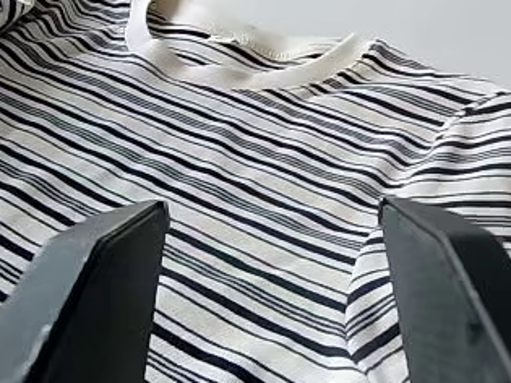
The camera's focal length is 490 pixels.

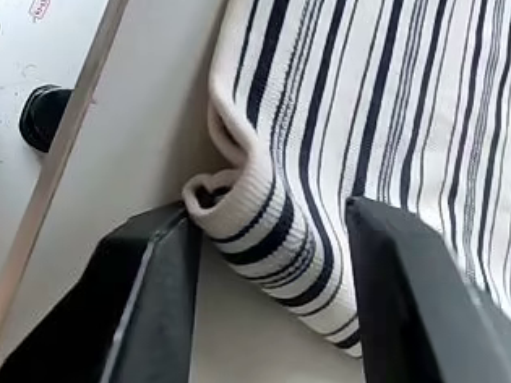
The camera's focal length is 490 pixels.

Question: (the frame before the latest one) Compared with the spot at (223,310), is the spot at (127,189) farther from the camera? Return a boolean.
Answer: True

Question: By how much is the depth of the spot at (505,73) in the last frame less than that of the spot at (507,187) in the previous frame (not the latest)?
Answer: 3.8 cm.

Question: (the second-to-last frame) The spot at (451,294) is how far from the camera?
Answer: 6.8 cm.

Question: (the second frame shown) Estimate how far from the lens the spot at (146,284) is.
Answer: 6.9 cm.

